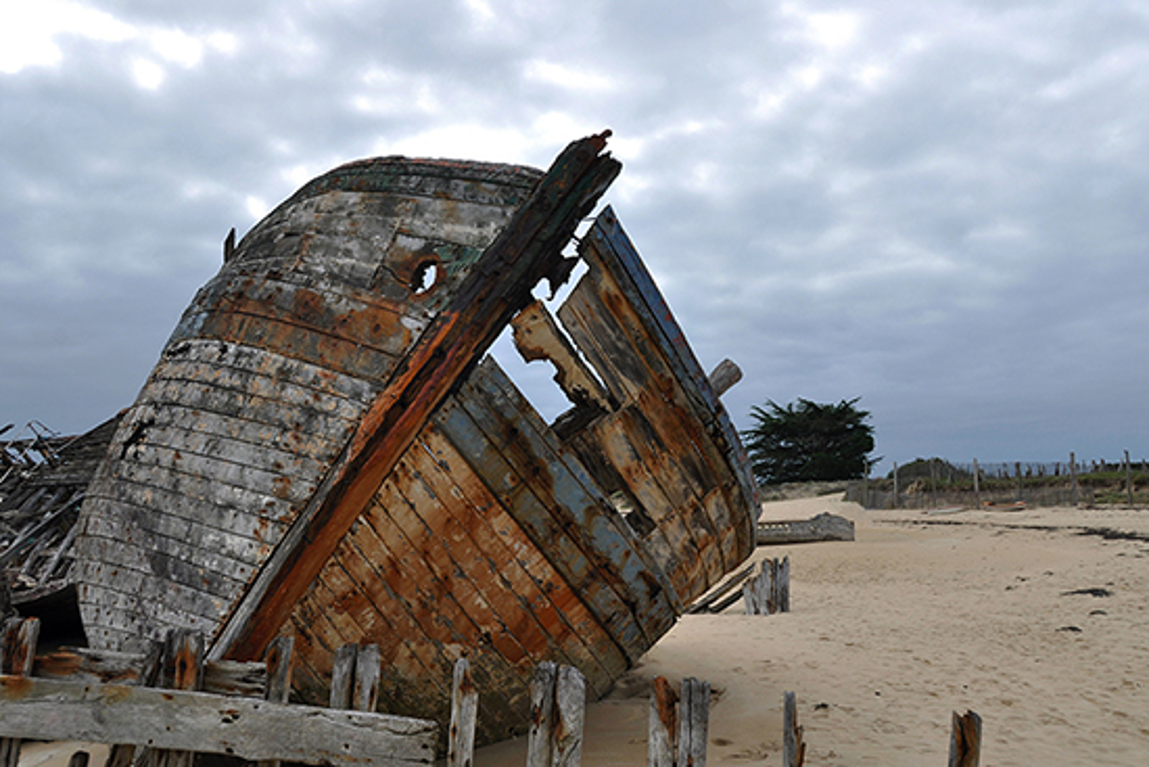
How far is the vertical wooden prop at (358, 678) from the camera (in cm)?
335.5
